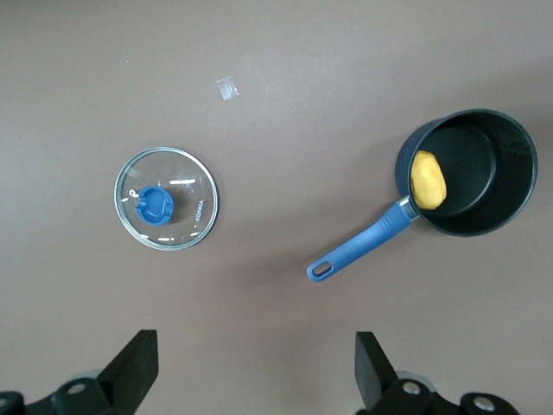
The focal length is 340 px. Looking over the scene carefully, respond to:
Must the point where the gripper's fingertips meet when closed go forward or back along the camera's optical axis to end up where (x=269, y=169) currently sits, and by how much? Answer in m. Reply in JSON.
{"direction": "forward", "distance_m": 0.372}

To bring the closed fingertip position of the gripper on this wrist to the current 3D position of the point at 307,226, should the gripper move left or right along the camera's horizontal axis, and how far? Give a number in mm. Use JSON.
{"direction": "right", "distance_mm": 56}

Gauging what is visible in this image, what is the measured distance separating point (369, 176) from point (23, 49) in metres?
0.573

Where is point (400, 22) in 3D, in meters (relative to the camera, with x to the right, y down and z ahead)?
(0.177, -0.276, 0.484)

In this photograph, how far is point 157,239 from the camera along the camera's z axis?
56.8 centimetres

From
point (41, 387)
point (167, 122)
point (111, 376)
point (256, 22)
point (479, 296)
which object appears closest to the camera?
point (111, 376)

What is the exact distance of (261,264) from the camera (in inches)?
22.39

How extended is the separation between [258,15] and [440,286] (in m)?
0.519

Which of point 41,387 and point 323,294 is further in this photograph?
point 41,387

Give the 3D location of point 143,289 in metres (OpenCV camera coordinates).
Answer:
(-0.238, 0.137, 0.588)

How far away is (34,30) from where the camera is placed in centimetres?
50.8

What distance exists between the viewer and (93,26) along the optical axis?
0.504 metres

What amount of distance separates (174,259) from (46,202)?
23.7 centimetres

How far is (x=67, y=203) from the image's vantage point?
1.845 feet

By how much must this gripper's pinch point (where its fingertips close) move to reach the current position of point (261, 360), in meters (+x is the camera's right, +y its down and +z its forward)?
(-0.022, 0.208, 0.441)

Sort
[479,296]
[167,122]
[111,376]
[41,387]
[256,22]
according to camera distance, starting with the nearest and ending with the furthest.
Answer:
[111,376], [256,22], [167,122], [479,296], [41,387]

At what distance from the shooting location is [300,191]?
1.776ft

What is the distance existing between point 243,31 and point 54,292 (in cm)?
55.2

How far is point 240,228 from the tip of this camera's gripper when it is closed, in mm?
399

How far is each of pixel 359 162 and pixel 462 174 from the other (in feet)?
0.518

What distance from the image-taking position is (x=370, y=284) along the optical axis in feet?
1.861

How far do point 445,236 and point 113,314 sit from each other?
23.29 inches

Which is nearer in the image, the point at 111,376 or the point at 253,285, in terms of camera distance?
the point at 111,376

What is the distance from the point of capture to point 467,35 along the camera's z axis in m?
0.484

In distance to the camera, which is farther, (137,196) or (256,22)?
(137,196)

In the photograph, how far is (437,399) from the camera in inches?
4.02

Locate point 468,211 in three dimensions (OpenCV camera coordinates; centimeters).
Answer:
(28.9, 0.0, 50.8)
